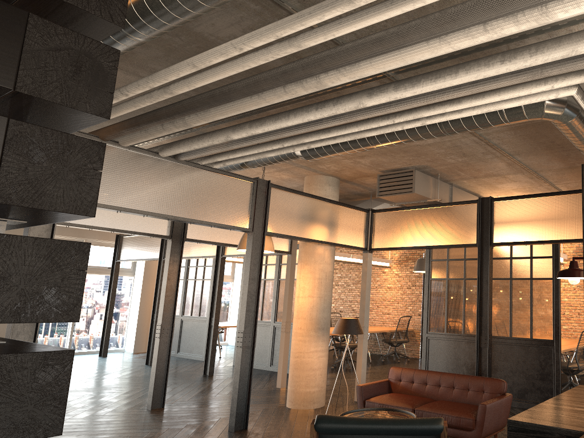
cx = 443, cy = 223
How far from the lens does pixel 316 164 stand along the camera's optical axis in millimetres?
6076

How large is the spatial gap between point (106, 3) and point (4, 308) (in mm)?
1185

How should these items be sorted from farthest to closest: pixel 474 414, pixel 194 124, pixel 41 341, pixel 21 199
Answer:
1. pixel 41 341
2. pixel 474 414
3. pixel 194 124
4. pixel 21 199

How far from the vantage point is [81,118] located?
72.4 inches

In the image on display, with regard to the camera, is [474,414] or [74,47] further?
[474,414]

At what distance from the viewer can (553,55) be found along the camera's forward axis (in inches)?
98.8

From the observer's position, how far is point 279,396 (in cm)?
687

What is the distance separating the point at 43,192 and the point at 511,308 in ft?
19.1

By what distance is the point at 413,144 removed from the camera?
5.20 meters

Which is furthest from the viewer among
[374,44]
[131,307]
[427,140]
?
[131,307]

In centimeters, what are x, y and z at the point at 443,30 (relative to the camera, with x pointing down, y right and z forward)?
(-94, 0, 230)

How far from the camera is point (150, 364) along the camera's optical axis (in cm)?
949

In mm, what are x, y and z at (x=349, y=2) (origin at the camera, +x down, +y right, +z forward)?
(-999, -421, 2141)

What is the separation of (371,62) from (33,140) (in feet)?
5.20

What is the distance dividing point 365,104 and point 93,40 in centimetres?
161

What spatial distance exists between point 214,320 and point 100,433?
387cm

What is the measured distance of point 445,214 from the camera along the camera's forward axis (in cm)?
641

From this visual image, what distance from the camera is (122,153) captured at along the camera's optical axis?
4254mm

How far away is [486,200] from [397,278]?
6.91 meters

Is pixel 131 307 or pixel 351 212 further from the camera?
pixel 131 307

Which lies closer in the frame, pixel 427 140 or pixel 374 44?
pixel 374 44

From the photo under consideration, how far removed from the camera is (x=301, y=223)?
19.6ft

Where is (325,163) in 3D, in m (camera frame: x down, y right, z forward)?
(-0.76, -1.49, 6.04)
